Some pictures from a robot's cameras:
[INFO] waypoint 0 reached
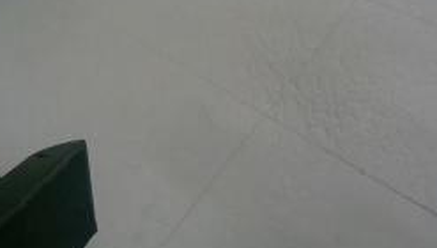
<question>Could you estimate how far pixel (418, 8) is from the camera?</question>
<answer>0.207 m from the camera.</answer>
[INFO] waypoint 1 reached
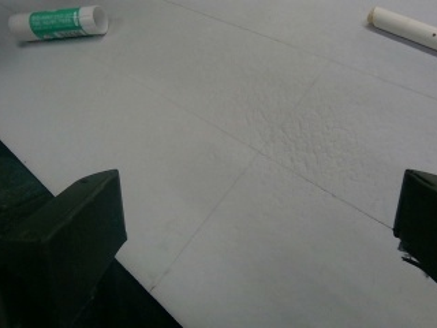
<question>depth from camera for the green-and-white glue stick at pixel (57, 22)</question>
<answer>It's 0.288 m away.</answer>
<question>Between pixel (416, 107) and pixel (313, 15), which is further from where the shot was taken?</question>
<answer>Probably pixel (313, 15).</answer>
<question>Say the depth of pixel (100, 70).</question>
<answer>I'd say 0.275 m.</answer>
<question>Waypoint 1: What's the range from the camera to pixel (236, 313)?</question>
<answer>0.160 m.</answer>
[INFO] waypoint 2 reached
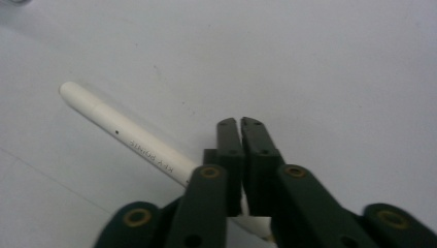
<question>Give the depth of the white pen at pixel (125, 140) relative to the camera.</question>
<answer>The depth is 0.125 m.</answer>
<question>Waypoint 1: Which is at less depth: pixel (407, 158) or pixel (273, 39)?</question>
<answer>Closer: pixel (407, 158)</answer>
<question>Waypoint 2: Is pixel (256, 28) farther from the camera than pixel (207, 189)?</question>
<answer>Yes</answer>
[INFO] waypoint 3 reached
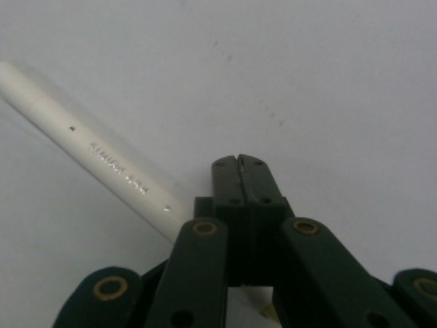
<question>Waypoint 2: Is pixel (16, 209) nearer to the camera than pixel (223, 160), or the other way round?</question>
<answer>Pixel (223, 160) is in front.</answer>
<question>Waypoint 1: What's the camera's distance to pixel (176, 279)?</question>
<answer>The camera is 0.175 m from pixel (176, 279).</answer>
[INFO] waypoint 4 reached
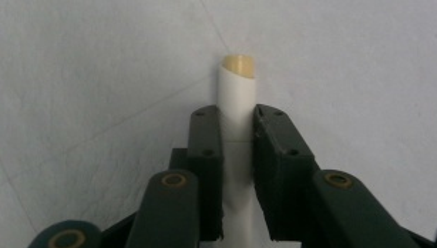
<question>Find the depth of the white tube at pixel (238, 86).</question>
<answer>Roughly 0.092 m.</answer>
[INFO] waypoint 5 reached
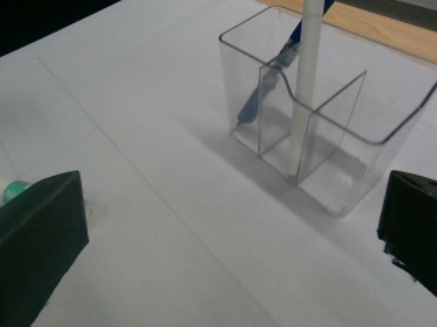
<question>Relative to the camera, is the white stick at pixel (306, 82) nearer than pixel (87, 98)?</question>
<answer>Yes</answer>
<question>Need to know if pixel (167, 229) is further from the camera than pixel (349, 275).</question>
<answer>Yes</answer>
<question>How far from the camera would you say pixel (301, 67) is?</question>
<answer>Depth: 0.207 m.</answer>
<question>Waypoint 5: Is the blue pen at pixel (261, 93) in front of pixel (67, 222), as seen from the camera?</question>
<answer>No</answer>
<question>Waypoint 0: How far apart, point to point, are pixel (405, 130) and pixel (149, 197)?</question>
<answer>Looks like 0.128 m.</answer>
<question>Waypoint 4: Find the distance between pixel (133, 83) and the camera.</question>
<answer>About 0.111 m from the camera.</answer>
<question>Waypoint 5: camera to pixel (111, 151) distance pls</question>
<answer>0.290 m.</answer>
